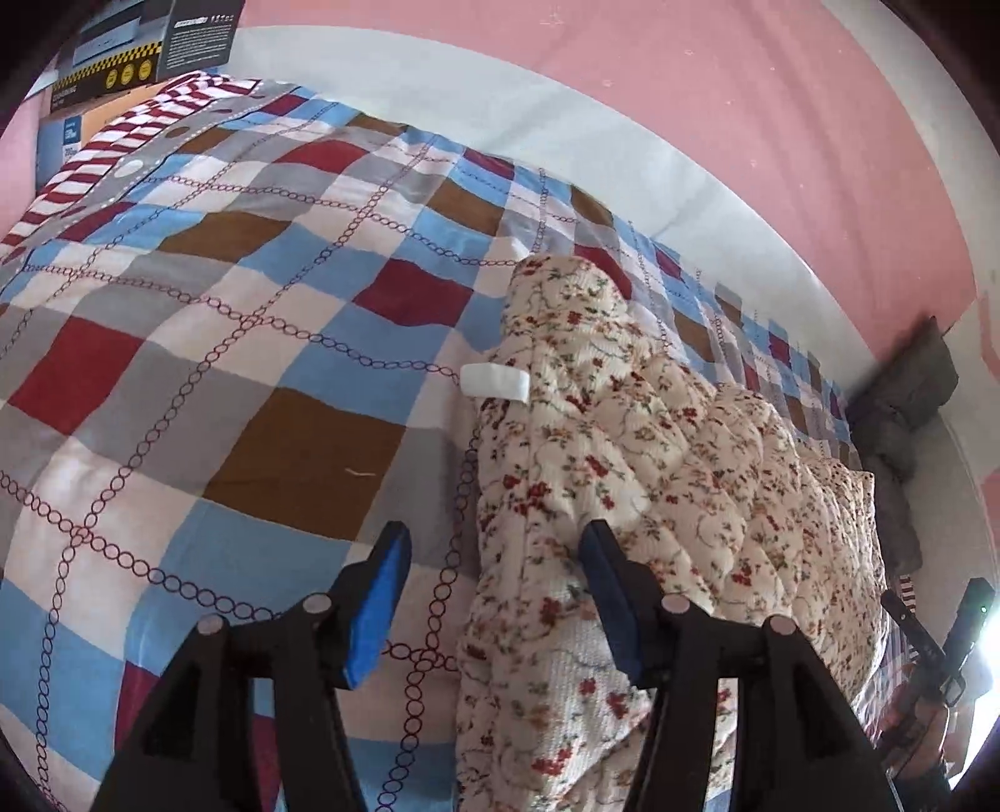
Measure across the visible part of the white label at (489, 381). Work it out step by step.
Physical size ~ 3.0 cm
Opposite edges: (459, 378), (530, 385)
Size in pixels = sqrt((530 - 459)**2 + (385 - 378)**2) = 71 px
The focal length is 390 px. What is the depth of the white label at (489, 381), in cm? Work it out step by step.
Depth = focal length * physical size / size in pixels = 390 * 3.0 / 71 = 16.5 cm
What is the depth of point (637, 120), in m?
0.387
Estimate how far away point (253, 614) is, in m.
0.113
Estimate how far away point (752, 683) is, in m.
0.055
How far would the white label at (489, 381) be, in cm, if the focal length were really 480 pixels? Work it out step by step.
Depth = focal length * physical size / size in pixels = 480 * 3.0 / 71 = 20.3 cm
